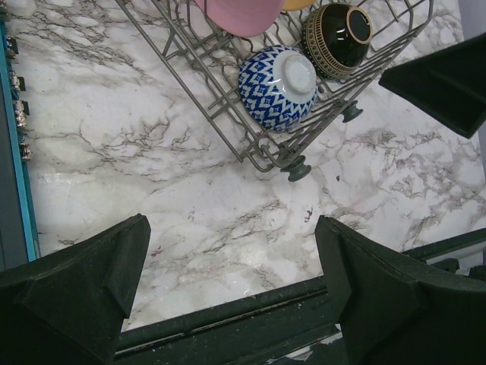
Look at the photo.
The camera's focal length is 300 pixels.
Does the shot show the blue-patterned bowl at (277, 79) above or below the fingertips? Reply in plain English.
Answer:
The blue-patterned bowl at (277, 79) appears above the fingertips in the shot.
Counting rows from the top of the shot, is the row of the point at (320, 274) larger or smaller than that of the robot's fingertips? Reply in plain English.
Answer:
The row number is larger for the point at (320, 274).
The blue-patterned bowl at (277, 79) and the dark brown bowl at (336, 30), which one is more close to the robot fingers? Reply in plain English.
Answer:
That's the blue-patterned bowl.
